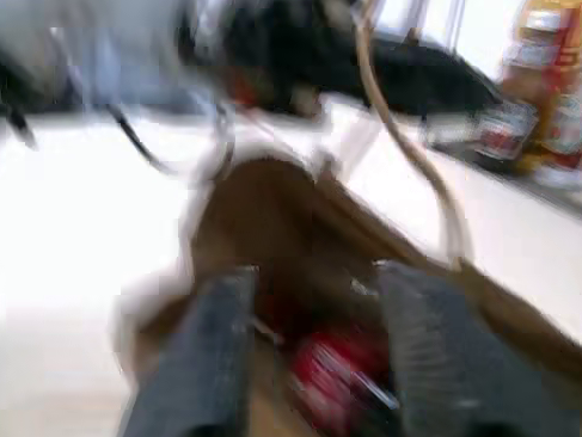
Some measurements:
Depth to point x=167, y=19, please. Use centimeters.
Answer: 23.0 cm
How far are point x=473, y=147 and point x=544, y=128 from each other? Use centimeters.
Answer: 10.1 cm
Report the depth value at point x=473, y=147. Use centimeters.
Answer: 72.8 cm
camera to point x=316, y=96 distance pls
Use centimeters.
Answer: 21.1 cm
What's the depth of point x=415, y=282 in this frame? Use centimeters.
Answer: 8.6 cm
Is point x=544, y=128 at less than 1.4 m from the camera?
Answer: yes
